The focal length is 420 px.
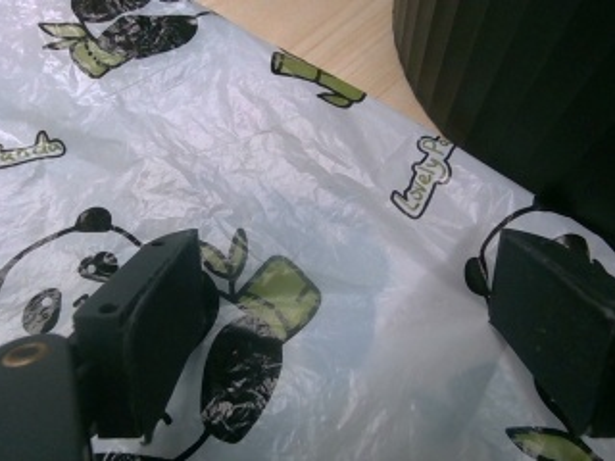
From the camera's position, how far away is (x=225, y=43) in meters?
0.13

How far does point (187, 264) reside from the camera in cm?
8.5

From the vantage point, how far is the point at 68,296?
9.4 cm

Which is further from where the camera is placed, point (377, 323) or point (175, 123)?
point (175, 123)

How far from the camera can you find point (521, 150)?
0.11 metres

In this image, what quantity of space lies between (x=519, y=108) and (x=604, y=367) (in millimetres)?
70

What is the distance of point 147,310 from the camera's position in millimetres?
69

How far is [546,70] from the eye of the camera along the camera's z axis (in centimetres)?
9.8

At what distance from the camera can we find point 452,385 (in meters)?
0.09

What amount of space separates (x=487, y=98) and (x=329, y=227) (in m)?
0.06

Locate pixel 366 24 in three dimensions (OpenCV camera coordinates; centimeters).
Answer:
(2.2, -7.9, 15.8)

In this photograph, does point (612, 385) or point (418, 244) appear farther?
point (418, 244)

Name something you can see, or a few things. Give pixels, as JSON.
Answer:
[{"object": "crinkled film", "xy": [285, 173]}]

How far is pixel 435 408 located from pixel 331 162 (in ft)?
0.21

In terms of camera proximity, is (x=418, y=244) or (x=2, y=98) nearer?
(x=418, y=244)

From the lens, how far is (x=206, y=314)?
94mm

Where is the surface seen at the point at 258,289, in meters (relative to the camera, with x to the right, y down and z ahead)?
(-0.011, 0.014, 0.096)
